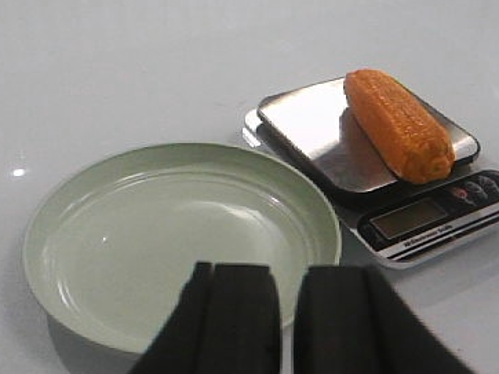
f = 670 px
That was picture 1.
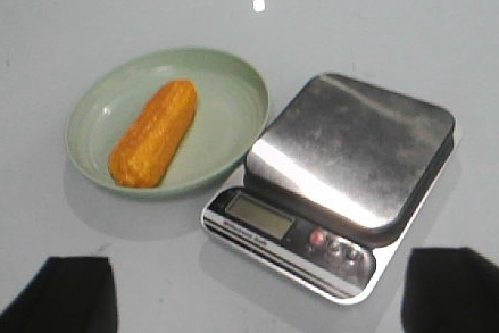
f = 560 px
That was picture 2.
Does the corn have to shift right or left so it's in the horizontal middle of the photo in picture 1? Left
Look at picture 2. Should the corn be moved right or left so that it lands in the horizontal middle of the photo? Right
